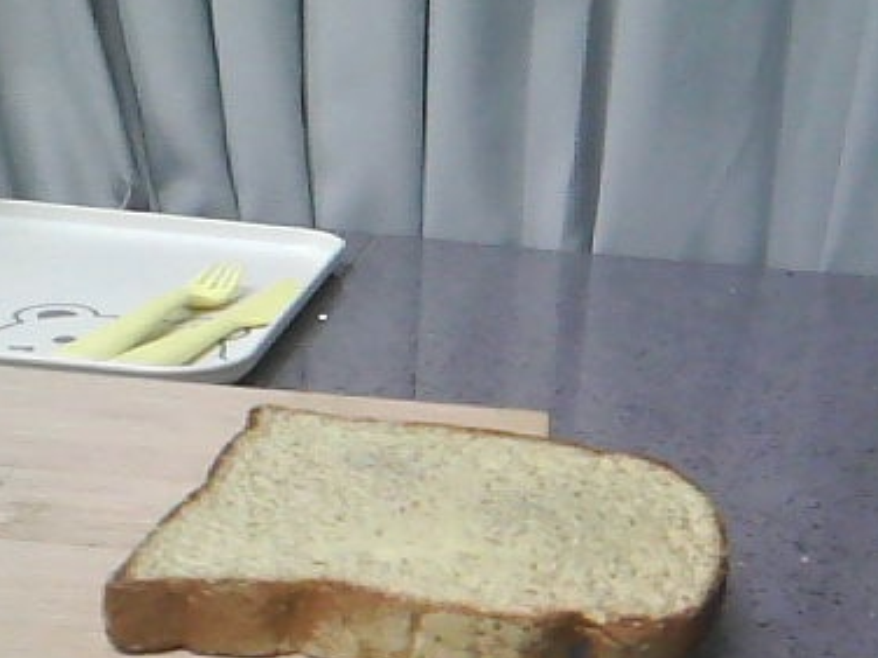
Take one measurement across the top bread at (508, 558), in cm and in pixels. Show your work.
Real size ≈ 13.9 cm
Endpoints: (159, 524), (722, 579)
Apparent size = √((722 - 159)² + (579 - 524)²) = 566 px
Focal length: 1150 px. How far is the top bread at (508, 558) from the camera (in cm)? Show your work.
Distance = focal length × real size / apparent size = 1150 × 13.9 / 566 = 28.2 cm
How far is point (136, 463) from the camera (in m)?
0.357
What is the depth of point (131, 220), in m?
0.679
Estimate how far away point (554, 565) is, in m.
0.280
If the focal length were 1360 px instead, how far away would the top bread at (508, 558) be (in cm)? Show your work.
Distance = focal length × real size / apparent size = 1360 × 13.9 / 566 = 33.4 cm
